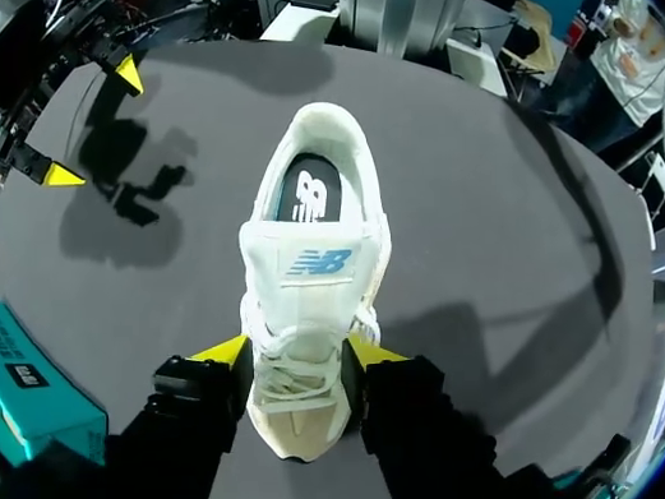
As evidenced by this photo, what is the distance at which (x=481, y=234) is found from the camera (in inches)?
11.07

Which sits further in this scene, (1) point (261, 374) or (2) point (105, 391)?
(2) point (105, 391)

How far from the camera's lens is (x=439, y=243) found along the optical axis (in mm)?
276

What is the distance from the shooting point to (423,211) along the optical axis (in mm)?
284

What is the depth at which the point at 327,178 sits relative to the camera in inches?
9.46

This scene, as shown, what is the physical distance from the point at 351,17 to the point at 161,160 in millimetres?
673

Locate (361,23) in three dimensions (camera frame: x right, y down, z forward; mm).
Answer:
(100, -631, 561)

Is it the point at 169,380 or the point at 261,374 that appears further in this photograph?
the point at 261,374

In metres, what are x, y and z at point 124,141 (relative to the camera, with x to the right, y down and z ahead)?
(-0.312, -0.164, 0.294)

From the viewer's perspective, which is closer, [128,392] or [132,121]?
[128,392]

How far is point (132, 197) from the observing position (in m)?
0.27

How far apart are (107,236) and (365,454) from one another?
1.304 feet

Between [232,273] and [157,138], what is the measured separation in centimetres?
23.2

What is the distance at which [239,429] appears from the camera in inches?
8.56

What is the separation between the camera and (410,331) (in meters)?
0.25

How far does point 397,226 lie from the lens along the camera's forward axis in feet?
0.92

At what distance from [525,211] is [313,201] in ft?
0.93

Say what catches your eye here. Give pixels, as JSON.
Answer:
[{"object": "shoe", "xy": [313, 267]}]
